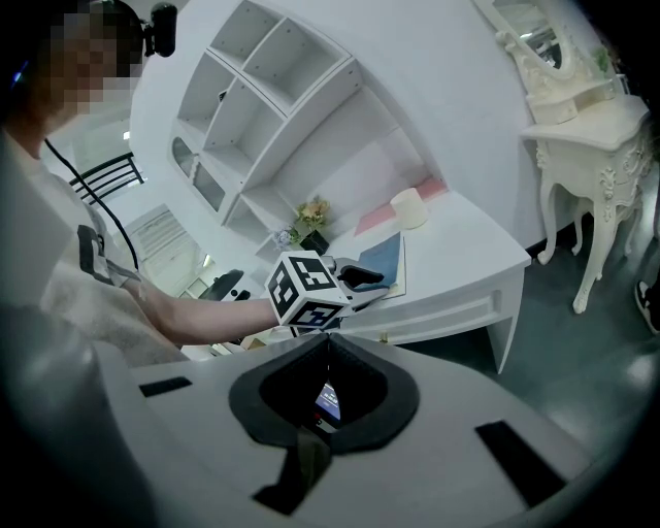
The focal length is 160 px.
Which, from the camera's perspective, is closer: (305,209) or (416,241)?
(416,241)

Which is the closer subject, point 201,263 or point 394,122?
point 394,122

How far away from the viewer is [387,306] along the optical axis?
10.98 inches

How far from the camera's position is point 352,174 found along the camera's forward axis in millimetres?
677

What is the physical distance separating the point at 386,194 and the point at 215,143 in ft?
2.93

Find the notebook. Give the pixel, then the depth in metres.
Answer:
(387, 257), 0.375 metres

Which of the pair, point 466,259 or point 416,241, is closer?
point 466,259

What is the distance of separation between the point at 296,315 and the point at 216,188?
2.792 ft

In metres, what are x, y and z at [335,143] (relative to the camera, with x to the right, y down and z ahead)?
(0.023, -0.529, 0.615)

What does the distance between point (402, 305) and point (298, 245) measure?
634mm

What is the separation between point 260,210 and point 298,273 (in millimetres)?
662

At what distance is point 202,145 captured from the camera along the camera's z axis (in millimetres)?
521

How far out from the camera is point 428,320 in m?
0.27

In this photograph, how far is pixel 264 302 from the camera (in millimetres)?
255

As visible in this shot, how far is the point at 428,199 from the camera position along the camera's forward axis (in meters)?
0.46

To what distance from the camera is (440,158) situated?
34.9 centimetres

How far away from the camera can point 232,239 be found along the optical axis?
1230mm

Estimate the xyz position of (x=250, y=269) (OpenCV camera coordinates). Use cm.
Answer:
(-76.0, 8.7, 138.0)
